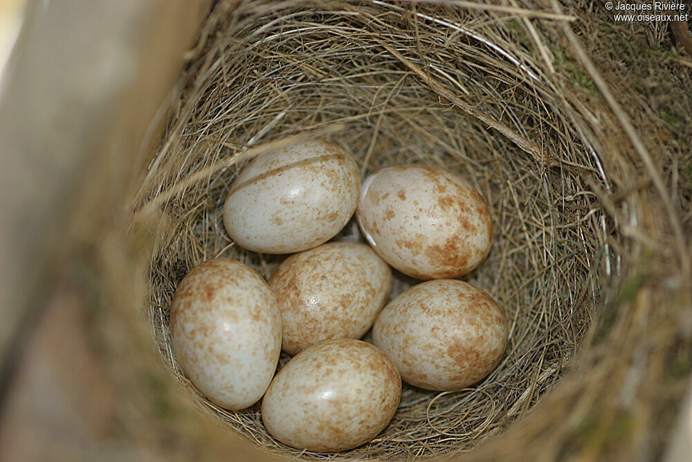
Q: Tell me the width of the clutch of eggs @ [339, 295] in the real world. Answer in millimetres.
A: 47 millimeters
Q: Grasp planning: width of the egg @ [225, 332] (millimetres)?
A: 14 millimeters
Q: From the camera, how far is the clutch of eggs @ [339, 295] (millimetres)?
A: 98 millimeters
